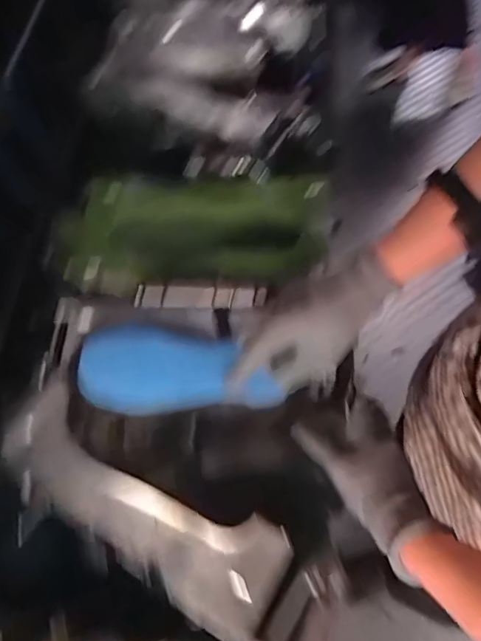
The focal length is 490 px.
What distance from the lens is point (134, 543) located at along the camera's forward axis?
1.587ft

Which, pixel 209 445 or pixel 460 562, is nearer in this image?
pixel 460 562

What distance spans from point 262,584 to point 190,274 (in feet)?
1.184

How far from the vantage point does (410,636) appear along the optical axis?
1190mm

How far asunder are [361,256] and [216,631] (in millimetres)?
376

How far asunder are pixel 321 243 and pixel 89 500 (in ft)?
1.294

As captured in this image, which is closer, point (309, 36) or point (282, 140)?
point (282, 140)

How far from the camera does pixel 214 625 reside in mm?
452

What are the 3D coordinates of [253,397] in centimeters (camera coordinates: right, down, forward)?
(1.4, 8.0, 50.4)

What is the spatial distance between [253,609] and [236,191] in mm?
526

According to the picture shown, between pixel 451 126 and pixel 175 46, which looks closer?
pixel 175 46

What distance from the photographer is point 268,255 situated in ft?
2.082

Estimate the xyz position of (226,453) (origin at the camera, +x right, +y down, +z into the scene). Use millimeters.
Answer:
(-19, 182, 659)

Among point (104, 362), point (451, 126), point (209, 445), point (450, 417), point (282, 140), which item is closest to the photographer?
point (450, 417)

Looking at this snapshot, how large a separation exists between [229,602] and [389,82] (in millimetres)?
2127

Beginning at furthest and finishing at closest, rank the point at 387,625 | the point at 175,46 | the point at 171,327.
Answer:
1. the point at 387,625
2. the point at 175,46
3. the point at 171,327

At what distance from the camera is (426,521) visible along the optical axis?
386 millimetres

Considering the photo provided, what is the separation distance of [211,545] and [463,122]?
2.253 m

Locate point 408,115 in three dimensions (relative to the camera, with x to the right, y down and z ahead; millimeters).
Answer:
(703, -859, 2042)

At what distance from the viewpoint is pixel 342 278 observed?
0.464 meters

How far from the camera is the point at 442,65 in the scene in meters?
2.014

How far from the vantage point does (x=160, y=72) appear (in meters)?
0.831

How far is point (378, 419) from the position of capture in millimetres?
488
